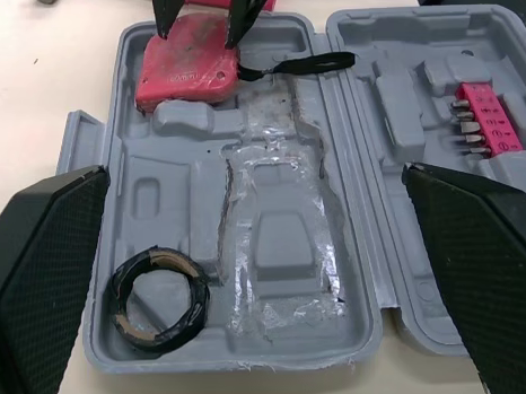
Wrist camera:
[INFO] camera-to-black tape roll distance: 0.202 metres
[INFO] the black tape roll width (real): 0.042 metres
